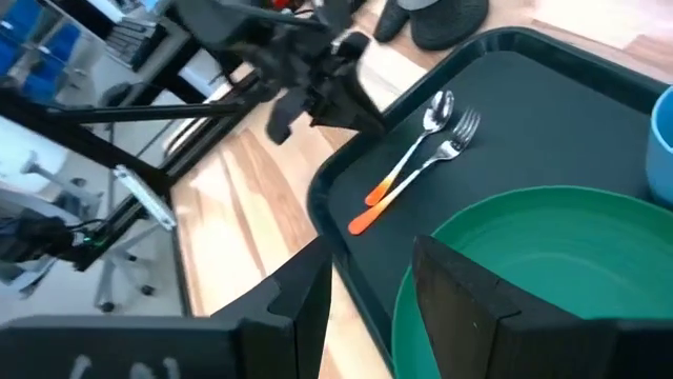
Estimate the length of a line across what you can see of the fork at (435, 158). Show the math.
Actual span ~ 21.7 cm
Endpoints: (357, 234), (480, 116)
Span in pixels = sqrt((480 - 357)**2 + (234 - 116)**2) = 170 px
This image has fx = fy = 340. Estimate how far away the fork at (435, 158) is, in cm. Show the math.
Distance = focal length * actual span / span in pixels = 340 * 21.7 / 170 = 43.4 cm
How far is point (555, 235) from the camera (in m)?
0.313
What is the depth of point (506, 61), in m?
0.445
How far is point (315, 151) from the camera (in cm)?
57.7
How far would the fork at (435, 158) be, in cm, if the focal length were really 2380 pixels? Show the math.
Distance = focal length * actual span / span in pixels = 2380 * 21.7 / 170 = 303.8 cm
